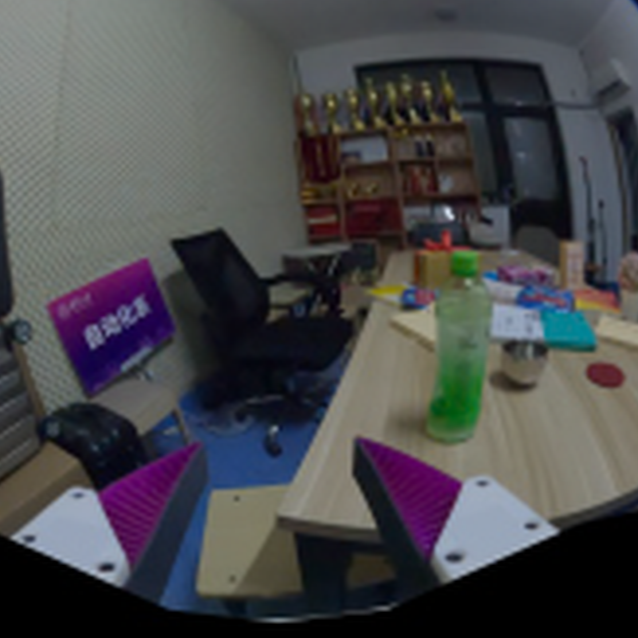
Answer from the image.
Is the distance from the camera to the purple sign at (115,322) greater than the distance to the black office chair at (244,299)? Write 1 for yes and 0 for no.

0

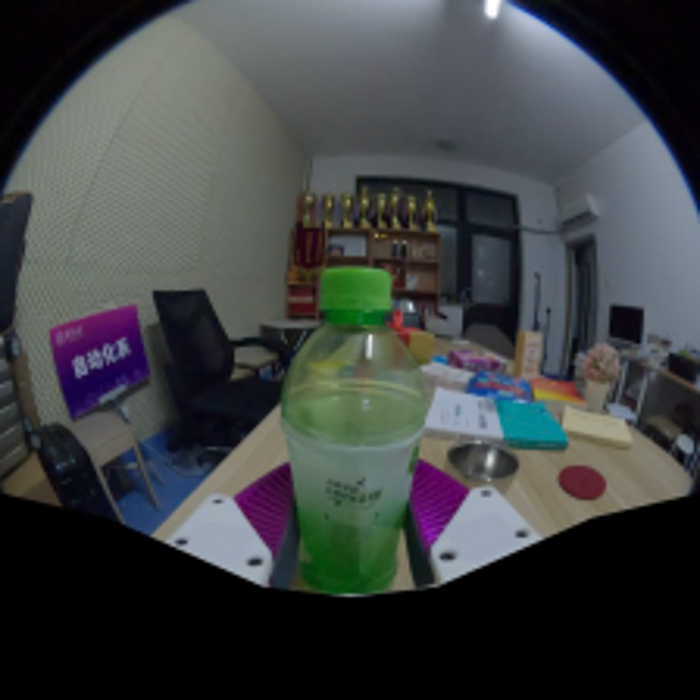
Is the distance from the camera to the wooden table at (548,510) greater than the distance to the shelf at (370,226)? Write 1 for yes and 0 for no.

0

